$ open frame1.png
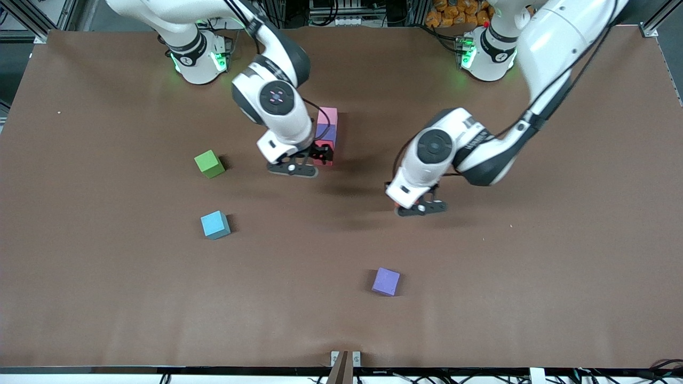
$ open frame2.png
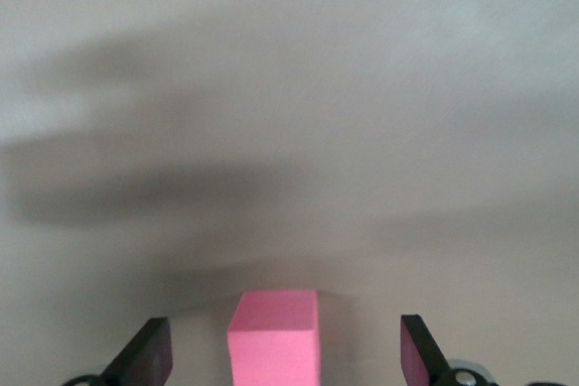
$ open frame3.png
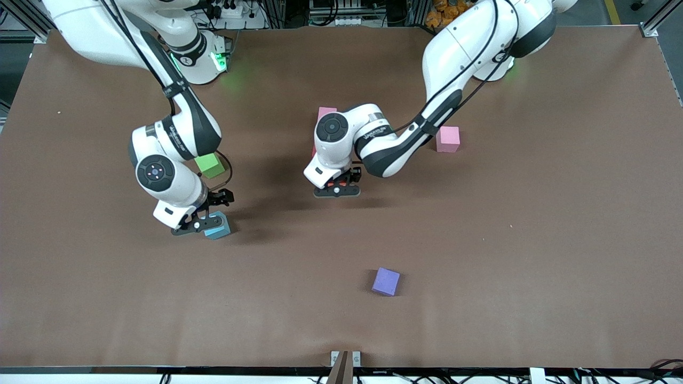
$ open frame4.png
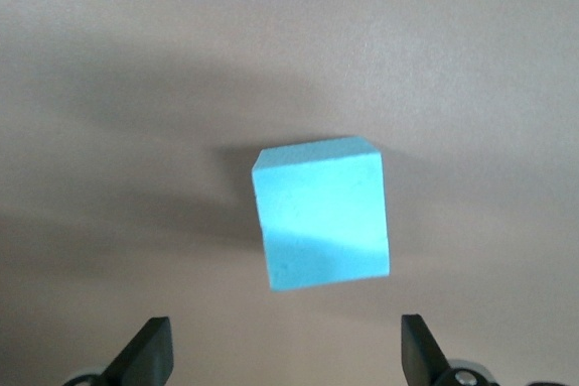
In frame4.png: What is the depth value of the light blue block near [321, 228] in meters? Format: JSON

{"answer_m": 0.174}

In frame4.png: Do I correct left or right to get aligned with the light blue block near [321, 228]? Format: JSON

{"answer": "right"}

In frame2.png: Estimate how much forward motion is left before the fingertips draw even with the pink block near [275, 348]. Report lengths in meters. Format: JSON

{"answer_m": 0.073}

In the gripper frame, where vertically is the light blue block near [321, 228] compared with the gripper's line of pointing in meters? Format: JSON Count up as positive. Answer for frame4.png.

{"up_m": 0.036}

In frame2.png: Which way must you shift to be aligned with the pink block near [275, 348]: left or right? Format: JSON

{"answer": "left"}

